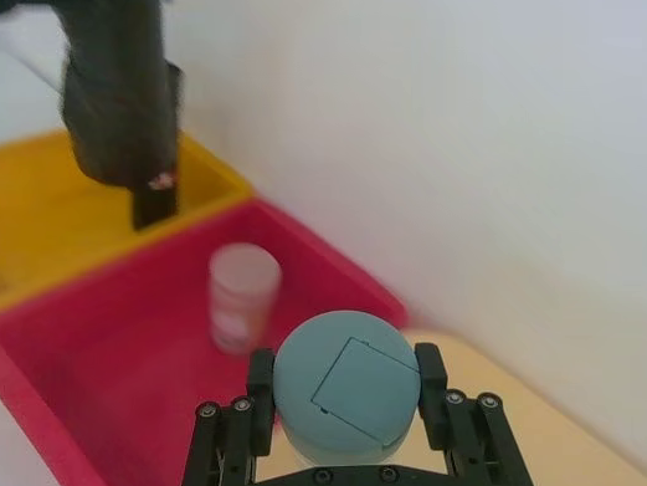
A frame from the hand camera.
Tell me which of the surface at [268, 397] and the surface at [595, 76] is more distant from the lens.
the surface at [595, 76]
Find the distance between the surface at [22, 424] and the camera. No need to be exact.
~259 mm
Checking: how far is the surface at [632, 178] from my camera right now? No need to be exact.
~255 mm
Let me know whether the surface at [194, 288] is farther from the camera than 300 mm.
yes
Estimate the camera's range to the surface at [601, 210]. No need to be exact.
~271 mm
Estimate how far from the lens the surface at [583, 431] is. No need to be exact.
~310 mm
